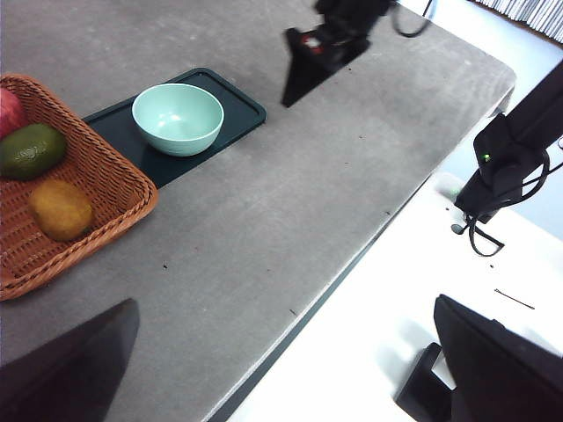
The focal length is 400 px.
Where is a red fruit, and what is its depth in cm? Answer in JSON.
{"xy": [9, 111], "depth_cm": 46.9}
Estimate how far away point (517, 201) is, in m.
0.55
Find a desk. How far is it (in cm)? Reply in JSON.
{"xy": [289, 202], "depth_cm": 56.4}
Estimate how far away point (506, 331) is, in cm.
9.7
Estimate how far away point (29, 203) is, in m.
0.43
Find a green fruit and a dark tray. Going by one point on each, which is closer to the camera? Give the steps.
Green fruit: pixel (32, 150), depth ≈ 46.2 cm
Dark tray: pixel (238, 102), depth ≈ 67.3 cm
Depths: 46.2 < 67.3
Closer: green fruit
